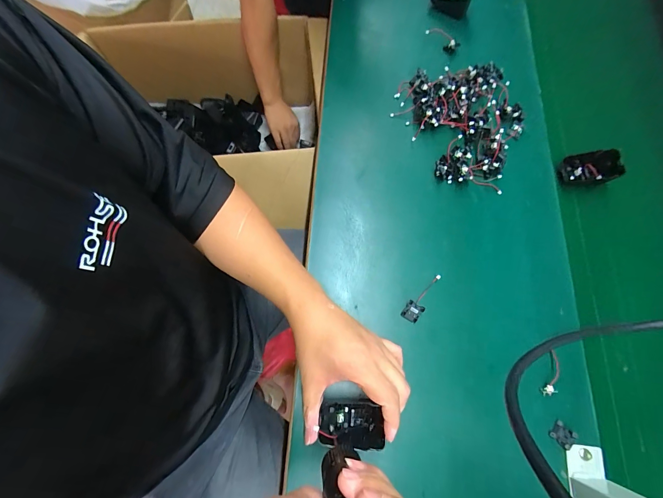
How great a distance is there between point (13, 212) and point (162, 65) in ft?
2.72

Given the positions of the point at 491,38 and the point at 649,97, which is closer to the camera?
the point at 491,38

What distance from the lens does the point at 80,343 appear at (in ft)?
0.67

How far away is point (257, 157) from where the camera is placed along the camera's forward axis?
598mm

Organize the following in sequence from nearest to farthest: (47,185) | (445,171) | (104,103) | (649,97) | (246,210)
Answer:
1. (47,185)
2. (104,103)
3. (246,210)
4. (445,171)
5. (649,97)

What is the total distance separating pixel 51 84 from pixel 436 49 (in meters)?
0.52

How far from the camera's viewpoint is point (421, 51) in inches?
20.42

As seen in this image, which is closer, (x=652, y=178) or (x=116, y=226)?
(x=116, y=226)

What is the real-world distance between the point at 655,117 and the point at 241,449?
177.6 cm

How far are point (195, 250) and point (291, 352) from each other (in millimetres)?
634

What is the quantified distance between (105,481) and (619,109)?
1.86m

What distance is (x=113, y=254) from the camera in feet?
0.78

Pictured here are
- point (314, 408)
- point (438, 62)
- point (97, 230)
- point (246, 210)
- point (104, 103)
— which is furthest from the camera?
point (438, 62)

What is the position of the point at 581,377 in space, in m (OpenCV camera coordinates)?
(0.295, 0.151, 0.365)

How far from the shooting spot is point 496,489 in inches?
13.22

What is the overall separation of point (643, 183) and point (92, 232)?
171.2cm

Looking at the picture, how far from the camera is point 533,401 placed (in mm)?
353

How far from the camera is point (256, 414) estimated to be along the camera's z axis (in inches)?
20.18

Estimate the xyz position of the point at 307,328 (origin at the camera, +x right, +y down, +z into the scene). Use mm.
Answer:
(-25, 84, 328)

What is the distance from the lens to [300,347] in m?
0.33

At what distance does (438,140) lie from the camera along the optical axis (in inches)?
17.87

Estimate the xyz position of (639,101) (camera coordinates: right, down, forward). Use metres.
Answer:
(1.193, -0.567, 1.197)

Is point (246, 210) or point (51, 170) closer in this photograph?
point (51, 170)
